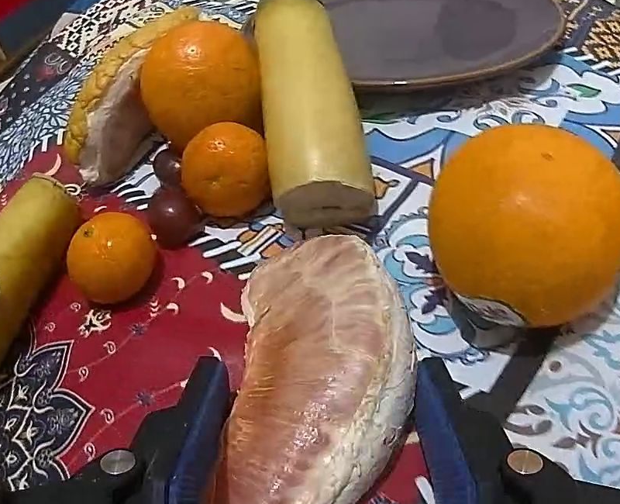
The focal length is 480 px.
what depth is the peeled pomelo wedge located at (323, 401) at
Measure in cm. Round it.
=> 10 centimetres
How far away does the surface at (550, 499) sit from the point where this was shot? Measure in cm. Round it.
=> 6 centimetres
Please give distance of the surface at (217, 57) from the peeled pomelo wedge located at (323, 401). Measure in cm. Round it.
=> 15 centimetres
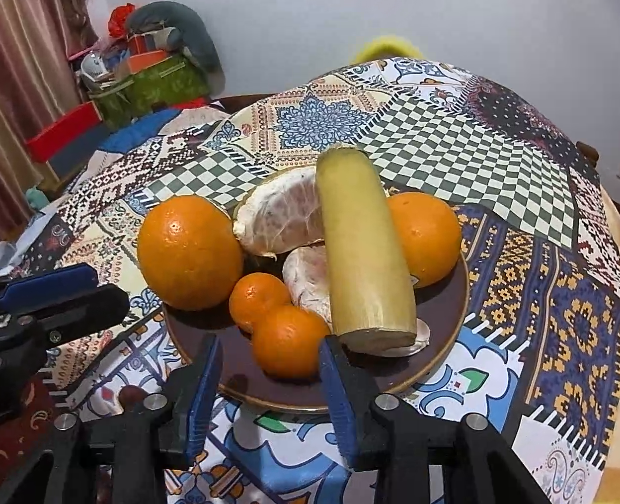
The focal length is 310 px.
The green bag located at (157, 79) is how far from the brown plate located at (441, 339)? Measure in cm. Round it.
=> 156 centimetres
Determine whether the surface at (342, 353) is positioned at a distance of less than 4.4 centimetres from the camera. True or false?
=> false
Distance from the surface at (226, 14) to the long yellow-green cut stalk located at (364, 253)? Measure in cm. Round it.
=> 160 centimetres
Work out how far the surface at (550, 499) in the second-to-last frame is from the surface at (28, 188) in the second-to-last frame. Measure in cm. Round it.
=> 20 centimetres
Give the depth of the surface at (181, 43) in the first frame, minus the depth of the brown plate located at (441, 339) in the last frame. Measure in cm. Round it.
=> 5 centimetres
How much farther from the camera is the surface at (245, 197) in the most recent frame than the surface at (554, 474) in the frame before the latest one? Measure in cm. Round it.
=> 11 centimetres
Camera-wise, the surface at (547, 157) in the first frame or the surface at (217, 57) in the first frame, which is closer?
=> the surface at (547, 157) in the first frame
